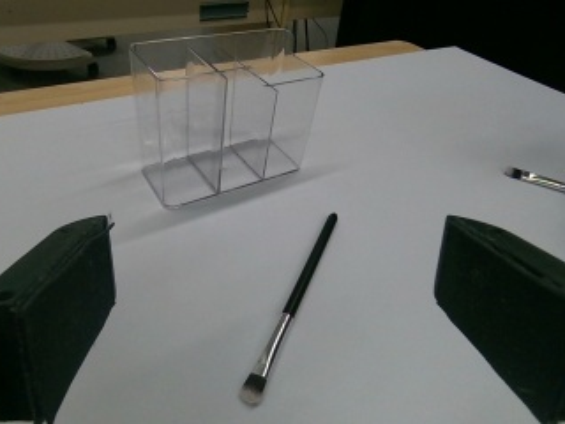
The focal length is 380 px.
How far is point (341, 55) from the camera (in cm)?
61.2
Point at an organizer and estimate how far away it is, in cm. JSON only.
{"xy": [223, 113], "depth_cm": 25.2}
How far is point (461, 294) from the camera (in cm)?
8.5
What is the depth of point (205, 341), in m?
0.210
